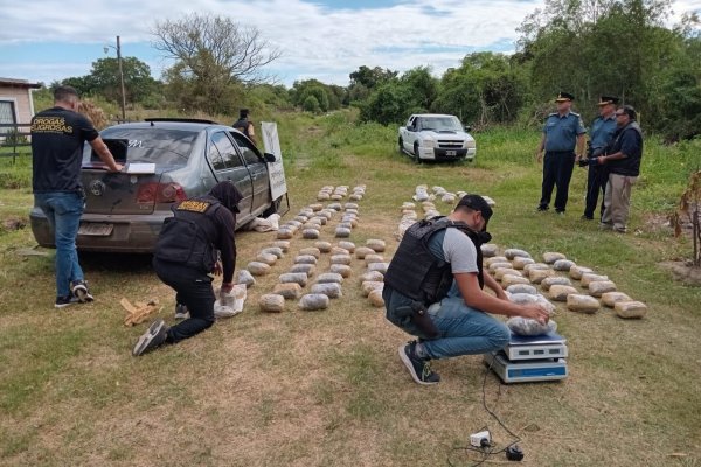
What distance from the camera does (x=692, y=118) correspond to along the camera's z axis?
20734 millimetres

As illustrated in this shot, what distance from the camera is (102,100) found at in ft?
103

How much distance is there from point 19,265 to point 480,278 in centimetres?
493

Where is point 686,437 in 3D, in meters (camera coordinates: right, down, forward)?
(1.75, 1.06, 2.89)

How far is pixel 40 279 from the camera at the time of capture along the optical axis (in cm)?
544

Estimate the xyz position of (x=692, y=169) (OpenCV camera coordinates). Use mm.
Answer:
(7154, -1333, 11602)

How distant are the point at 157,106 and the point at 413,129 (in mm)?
23622

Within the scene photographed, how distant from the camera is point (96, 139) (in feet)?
15.4

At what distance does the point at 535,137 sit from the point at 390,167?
27.7ft

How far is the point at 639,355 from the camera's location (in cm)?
386

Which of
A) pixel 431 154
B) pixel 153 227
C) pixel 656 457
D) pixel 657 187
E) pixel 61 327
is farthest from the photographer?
pixel 431 154

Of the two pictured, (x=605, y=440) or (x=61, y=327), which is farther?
(x=61, y=327)

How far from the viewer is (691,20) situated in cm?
2656

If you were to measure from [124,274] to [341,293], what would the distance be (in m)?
2.28

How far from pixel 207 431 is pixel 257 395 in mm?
429

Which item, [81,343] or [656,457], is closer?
[656,457]

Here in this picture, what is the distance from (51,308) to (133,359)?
1395 millimetres

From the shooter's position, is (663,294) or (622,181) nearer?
(663,294)

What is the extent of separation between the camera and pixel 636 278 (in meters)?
5.67

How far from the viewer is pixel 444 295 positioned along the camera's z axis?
3482 millimetres

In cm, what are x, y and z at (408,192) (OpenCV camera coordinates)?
(118, -85, 1134)

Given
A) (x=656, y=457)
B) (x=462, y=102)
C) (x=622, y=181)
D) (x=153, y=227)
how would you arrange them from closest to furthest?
1. (x=656, y=457)
2. (x=153, y=227)
3. (x=622, y=181)
4. (x=462, y=102)

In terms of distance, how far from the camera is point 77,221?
473 centimetres
